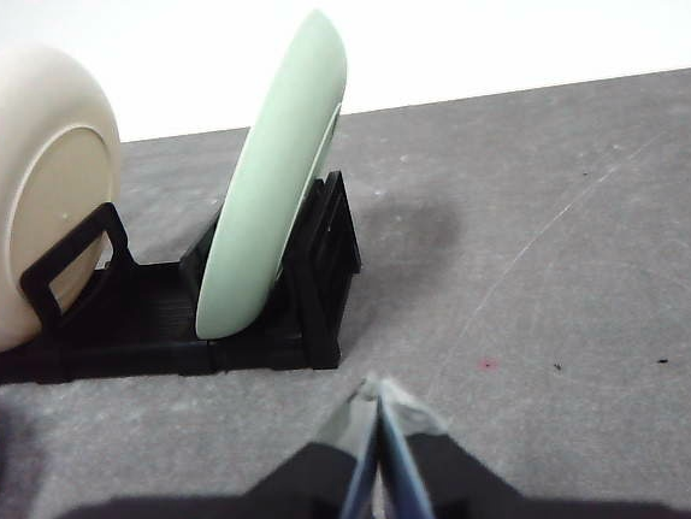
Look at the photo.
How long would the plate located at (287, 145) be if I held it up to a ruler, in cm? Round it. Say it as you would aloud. seventeen centimetres
